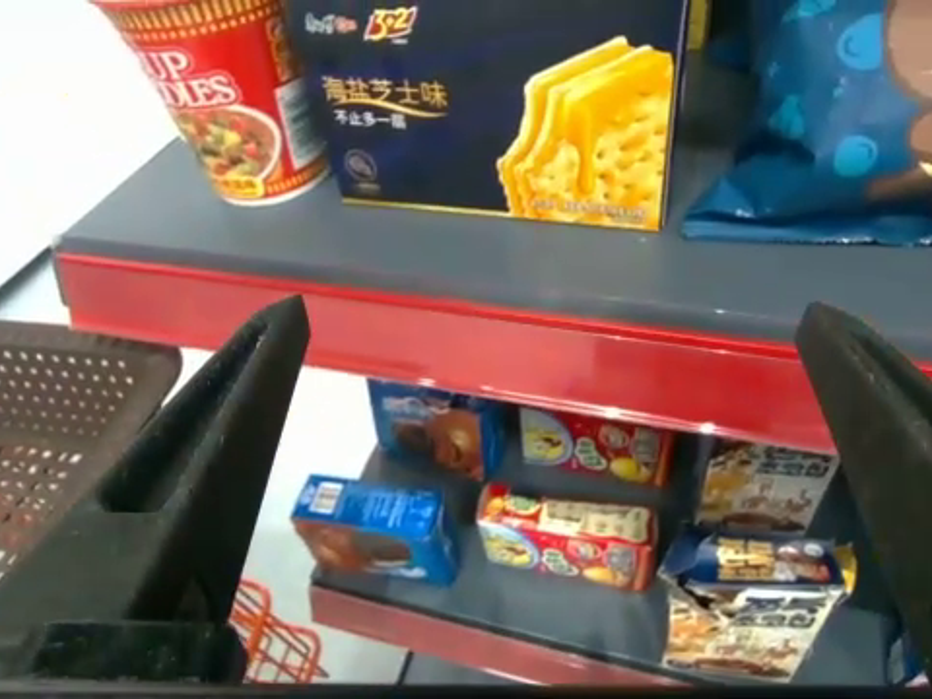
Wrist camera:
### Distance of the dark blue cracker box at x=371, y=527 from the lens (inches)?
22.1

### What is the maximum extent of the dark blue cracker box at x=371, y=527 (inches)?
5.9

